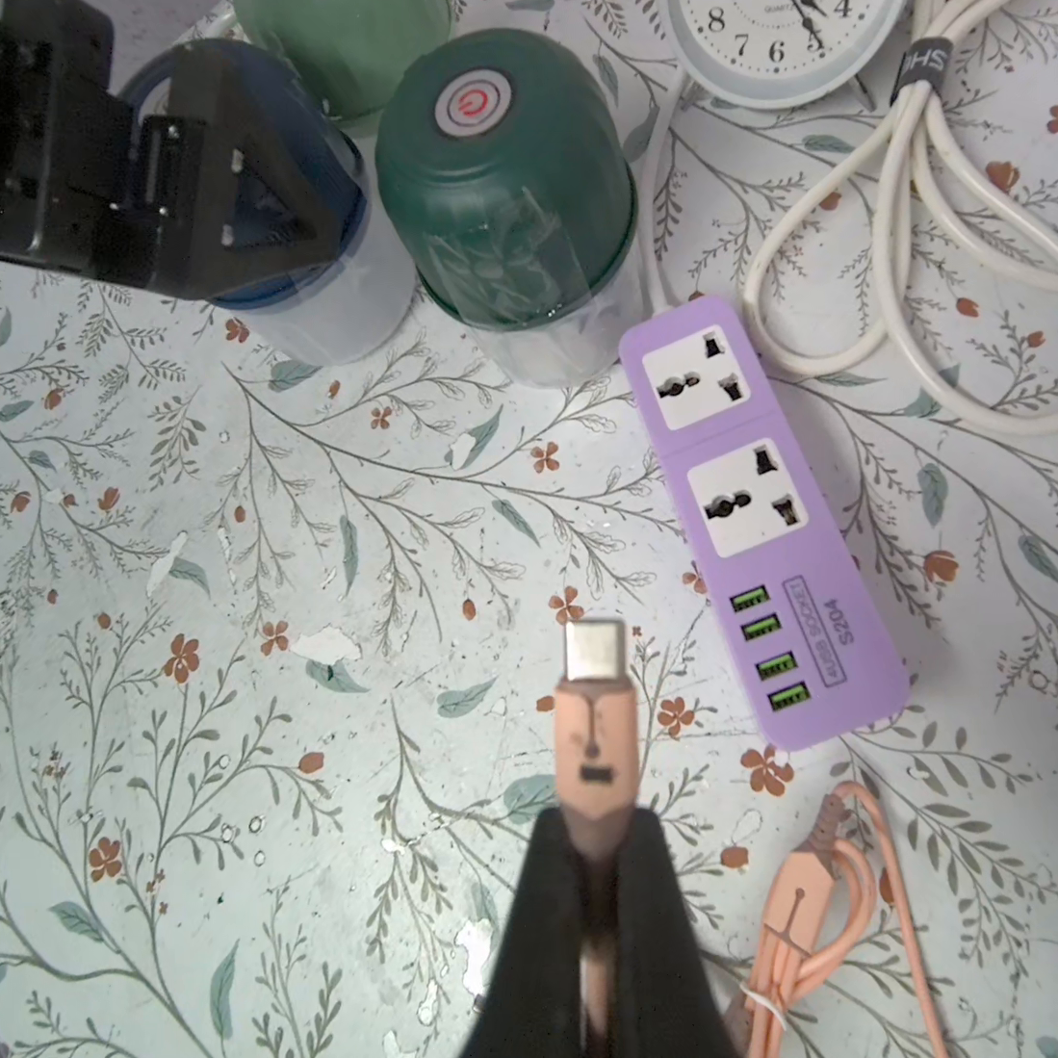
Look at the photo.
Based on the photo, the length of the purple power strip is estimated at sixteen centimetres.
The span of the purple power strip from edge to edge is five centimetres.
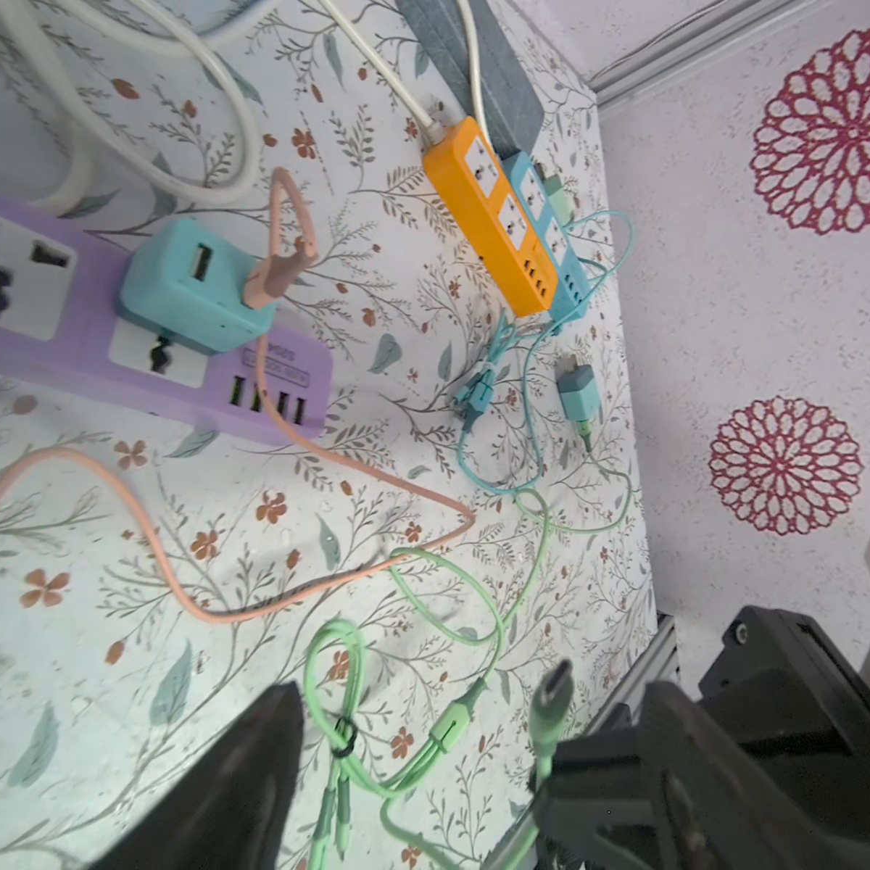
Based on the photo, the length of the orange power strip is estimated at fifteen centimetres.
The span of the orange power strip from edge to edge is five centimetres.
